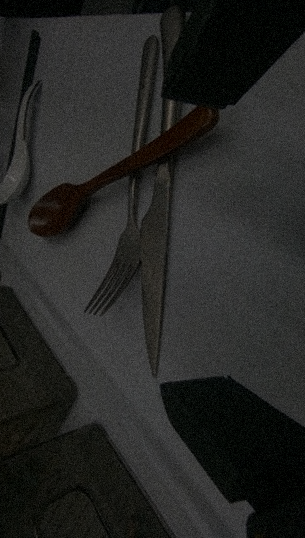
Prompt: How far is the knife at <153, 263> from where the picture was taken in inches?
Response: 7

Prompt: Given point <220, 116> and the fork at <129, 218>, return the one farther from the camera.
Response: fork at <129, 218>

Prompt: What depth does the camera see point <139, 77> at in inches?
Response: 8

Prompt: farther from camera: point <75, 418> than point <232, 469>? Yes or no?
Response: Yes.

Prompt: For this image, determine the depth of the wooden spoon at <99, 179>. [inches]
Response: 8

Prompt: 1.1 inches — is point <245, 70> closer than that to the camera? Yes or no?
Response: No.

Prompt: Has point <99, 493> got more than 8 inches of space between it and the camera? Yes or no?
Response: No.

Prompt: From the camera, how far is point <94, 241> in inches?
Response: 8

